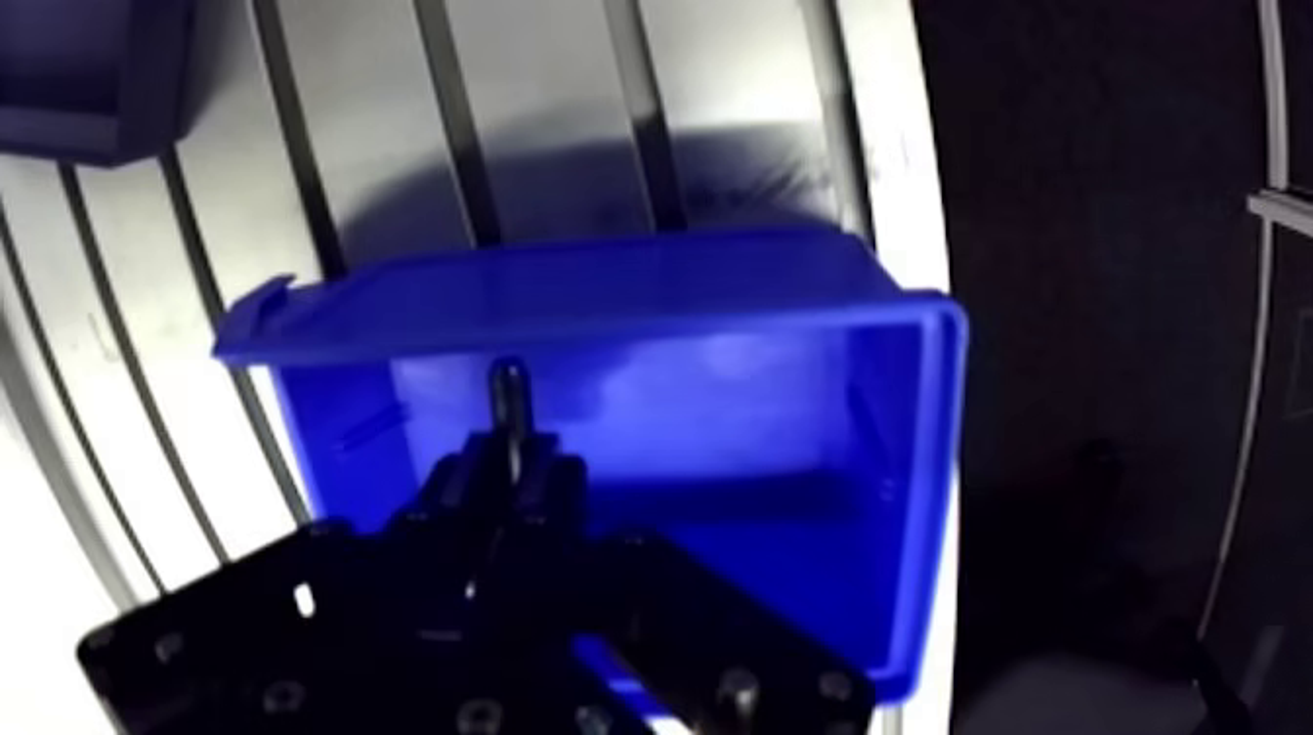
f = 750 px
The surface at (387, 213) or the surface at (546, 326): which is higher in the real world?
the surface at (546, 326)
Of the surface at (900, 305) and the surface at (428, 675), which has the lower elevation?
the surface at (900, 305)
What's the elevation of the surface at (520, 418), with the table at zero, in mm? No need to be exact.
47 mm
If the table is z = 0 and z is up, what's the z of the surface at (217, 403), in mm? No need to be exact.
0 mm
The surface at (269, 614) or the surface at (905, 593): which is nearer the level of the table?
the surface at (905, 593)
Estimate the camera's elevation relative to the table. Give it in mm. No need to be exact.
199 mm
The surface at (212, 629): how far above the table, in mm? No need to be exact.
125 mm
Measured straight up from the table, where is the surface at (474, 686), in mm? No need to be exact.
137 mm
